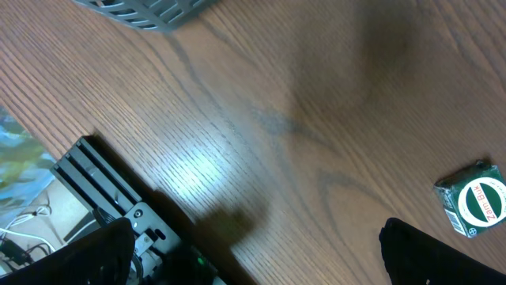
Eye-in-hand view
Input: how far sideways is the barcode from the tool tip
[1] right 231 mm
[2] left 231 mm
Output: 1
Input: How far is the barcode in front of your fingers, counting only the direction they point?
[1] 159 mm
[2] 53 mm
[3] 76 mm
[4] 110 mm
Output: 1
